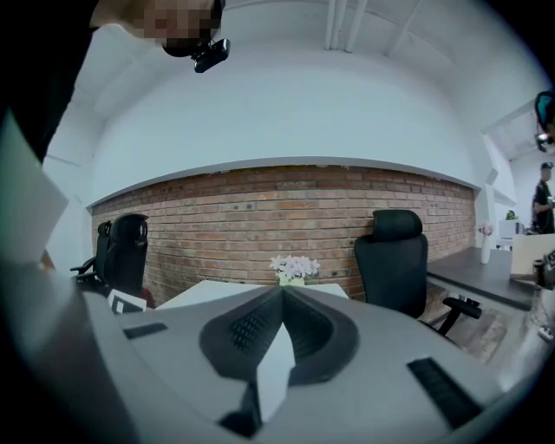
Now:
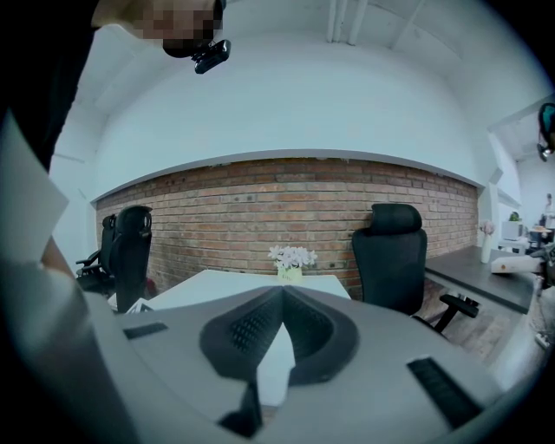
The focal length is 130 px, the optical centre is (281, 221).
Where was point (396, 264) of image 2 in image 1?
[398, 270]
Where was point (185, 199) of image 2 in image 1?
[182, 207]
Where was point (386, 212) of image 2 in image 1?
[387, 219]
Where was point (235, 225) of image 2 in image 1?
[234, 234]
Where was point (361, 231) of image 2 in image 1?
[362, 238]
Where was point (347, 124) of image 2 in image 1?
[347, 131]
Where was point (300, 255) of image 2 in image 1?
[303, 265]
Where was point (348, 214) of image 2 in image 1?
[349, 221]
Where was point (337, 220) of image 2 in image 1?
[339, 228]
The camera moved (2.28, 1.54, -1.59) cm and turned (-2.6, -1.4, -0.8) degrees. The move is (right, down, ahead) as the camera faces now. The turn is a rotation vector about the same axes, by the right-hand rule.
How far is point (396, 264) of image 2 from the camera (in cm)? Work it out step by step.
Match in image 1: (398, 270)
Lens distortion: too large to triangulate
Depth by eye ≈ 56.6 cm
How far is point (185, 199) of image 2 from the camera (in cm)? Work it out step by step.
Match in image 1: (182, 207)
Lens distortion: too large to triangulate
Depth by eye ≈ 82.9 cm
